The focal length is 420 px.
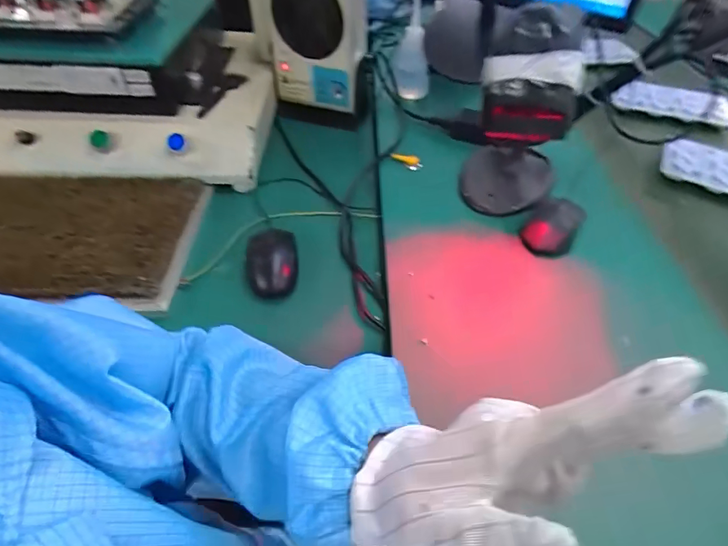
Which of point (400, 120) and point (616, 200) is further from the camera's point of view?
point (400, 120)

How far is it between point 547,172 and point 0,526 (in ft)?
2.070

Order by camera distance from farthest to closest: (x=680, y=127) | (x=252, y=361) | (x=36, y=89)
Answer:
(x=680, y=127), (x=36, y=89), (x=252, y=361)

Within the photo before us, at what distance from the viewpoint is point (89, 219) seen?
1.792 ft

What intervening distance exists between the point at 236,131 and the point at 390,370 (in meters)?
0.492

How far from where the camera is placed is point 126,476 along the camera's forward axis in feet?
0.722

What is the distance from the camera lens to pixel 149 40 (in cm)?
78.0

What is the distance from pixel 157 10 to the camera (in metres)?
0.722

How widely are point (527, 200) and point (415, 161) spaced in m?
0.173

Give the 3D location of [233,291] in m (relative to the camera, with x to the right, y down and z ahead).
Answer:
(-0.153, 0.022, 0.519)

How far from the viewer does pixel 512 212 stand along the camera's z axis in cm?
55.1

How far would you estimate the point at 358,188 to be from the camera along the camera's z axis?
62.3cm

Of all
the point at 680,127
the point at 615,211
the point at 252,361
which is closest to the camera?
the point at 252,361

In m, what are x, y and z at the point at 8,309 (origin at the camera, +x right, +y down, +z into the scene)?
(-0.164, 0.017, 0.211)

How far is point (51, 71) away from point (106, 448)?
589mm

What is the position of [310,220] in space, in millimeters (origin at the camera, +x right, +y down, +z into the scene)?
(-73, -73, 604)

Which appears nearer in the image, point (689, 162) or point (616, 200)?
point (616, 200)

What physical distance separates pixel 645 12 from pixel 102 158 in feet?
2.514

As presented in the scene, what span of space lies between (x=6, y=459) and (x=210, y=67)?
740mm

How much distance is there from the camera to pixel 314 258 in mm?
566

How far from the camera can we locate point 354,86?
784 mm

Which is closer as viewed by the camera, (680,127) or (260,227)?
(260,227)

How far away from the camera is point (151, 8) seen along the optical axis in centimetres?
71.8
